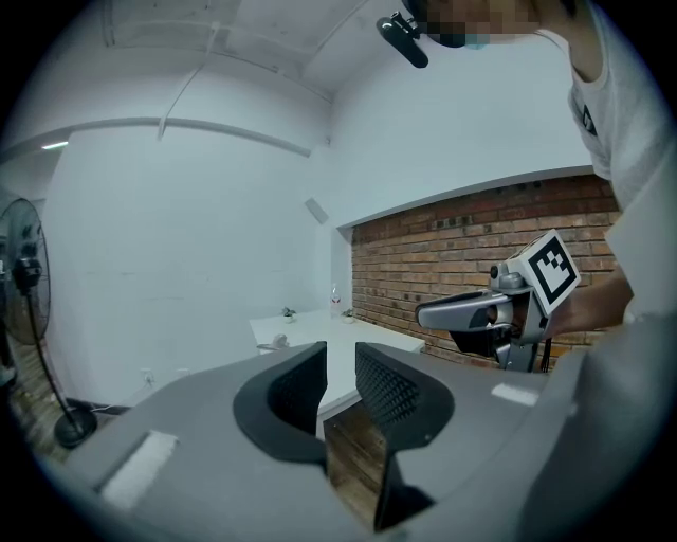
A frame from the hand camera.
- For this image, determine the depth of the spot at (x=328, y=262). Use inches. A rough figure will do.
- about 47 in
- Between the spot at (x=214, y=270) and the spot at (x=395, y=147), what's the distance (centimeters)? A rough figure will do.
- about 131 cm
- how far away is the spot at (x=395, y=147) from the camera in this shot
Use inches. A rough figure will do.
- about 30 in
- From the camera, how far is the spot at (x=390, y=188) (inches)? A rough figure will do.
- about 32 in
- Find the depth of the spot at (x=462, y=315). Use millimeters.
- about 141 mm
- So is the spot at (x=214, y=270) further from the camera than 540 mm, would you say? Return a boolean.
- true
